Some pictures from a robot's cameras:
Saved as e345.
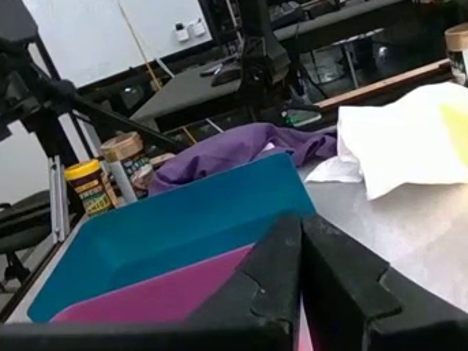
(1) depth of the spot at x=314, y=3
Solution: 122.7 centimeters
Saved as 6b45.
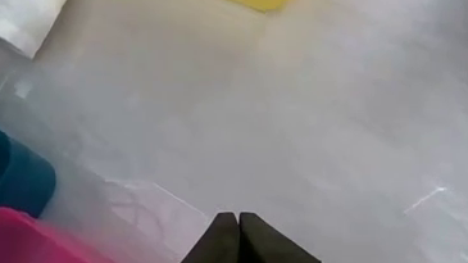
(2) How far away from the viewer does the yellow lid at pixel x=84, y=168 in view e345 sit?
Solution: 62.8 centimeters
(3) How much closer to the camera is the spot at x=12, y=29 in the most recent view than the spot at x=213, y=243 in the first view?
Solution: 21.9 centimeters
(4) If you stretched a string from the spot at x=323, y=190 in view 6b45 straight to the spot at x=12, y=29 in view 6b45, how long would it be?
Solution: 25.7 centimeters
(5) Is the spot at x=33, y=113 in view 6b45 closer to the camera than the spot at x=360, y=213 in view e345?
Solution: Yep
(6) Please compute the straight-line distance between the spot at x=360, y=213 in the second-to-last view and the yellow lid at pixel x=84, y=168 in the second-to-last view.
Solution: 38.0 centimeters
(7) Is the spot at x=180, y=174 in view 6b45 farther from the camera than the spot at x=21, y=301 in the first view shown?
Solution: Nope
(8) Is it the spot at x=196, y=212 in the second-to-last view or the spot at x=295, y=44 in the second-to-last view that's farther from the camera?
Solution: The spot at x=295, y=44 in the second-to-last view
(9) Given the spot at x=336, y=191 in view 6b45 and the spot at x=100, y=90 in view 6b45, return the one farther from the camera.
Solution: The spot at x=100, y=90 in view 6b45
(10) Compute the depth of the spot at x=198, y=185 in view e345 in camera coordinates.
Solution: 54.1 centimeters
